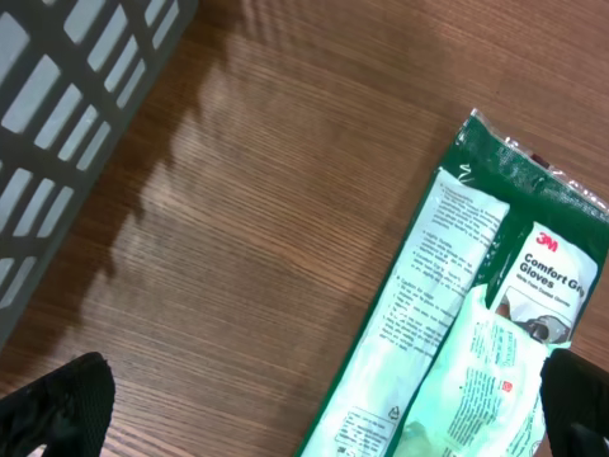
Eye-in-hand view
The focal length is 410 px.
Q: What's the depth to point <558, 183>, in m?
A: approximately 0.273 m
Q: what depth is point <552, 428> at
Use m.
A: approximately 0.085 m
Q: Find the depth of point <225, 387>. Use m.
A: approximately 0.250 m
Q: How much is the distance from point <127, 273> to point <254, 372>, in m?
A: approximately 0.097 m
Q: What distance is point <598, 189> from the camera at, in m?
A: approximately 0.284 m
Q: Quick one: depth of point <127, 273>, in m?
A: approximately 0.253 m
Q: Distance, point <598, 189> to point <225, 387>, in m?
A: approximately 0.290 m
